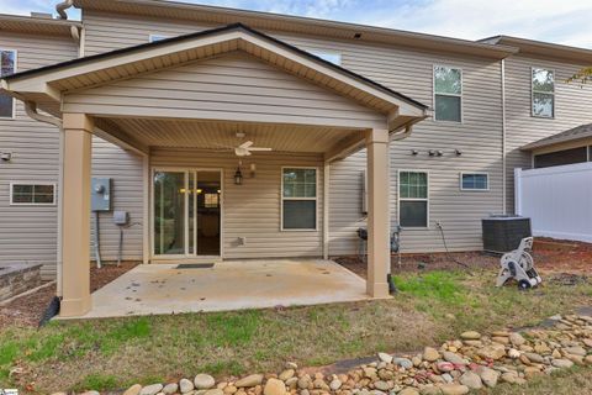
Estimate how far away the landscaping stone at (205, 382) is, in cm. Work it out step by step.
Endpoints: (193, 381), (215, 381)
True size ≈ 18.3 cm
Size in pixels = 215 - 193 = 22 px
Focal length ≈ 310 px
Distance from the camera = focal length · true size / size in pixels = 310 · 18.3 / 22 = 257.9 cm
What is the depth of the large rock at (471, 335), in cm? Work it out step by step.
Endpoints: (460, 335), (481, 335)
True size ≈ 23.3 cm
Size in pixels = 481 - 460 = 21 px
Distance from the camera = focal length · true size / size in pixels = 310 · 23.3 / 21 = 344.0 cm
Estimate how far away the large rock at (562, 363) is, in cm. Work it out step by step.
Endpoints: (551, 363), (573, 363)
True size ≈ 20.9 cm
Size in pixels = 573 - 551 = 22 px
Distance from the camera = focal length · true size / size in pixels = 310 · 20.9 / 22 = 294.5 cm
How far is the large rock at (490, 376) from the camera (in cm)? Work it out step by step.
Endpoints: (489, 367), (489, 387)
True size ≈ 17.1 cm
Size in pixels = 387 - 367 = 20 px
Distance from the camera = focal length · true size / size in pixels = 310 · 17.1 / 20 = 265.1 cm
